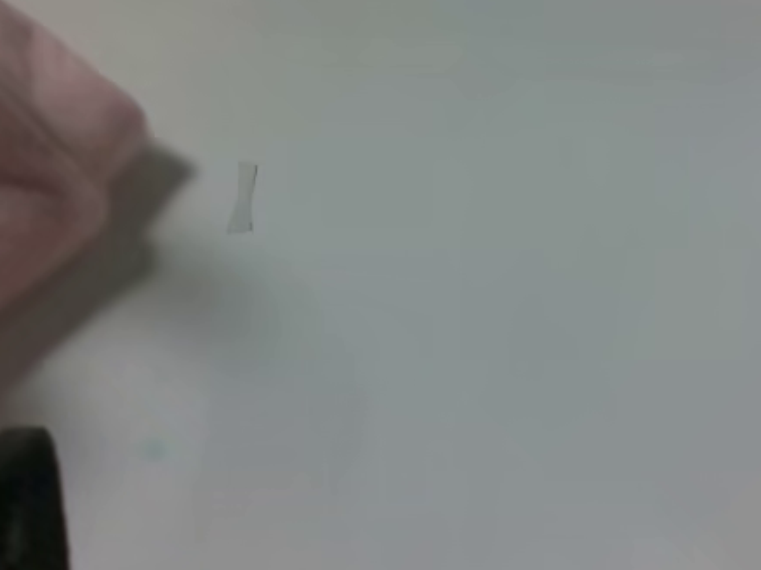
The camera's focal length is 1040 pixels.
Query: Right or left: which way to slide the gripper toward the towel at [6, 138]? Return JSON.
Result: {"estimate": "left"}
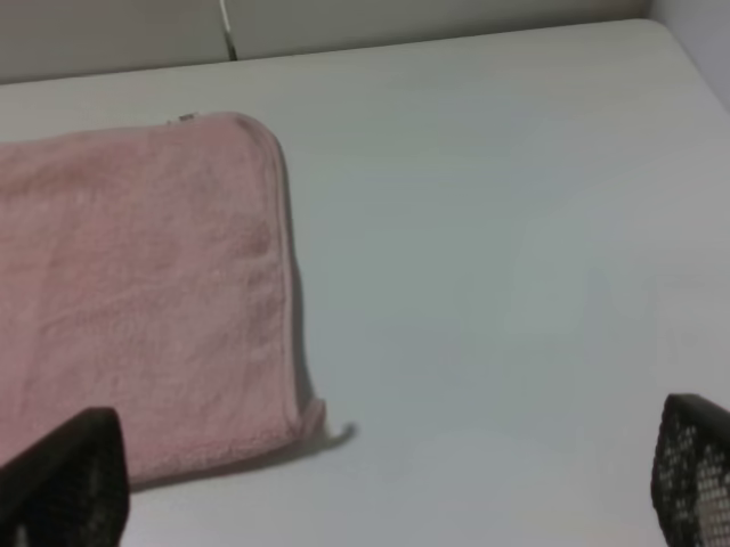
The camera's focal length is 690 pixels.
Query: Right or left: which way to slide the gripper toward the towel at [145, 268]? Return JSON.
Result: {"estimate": "left"}
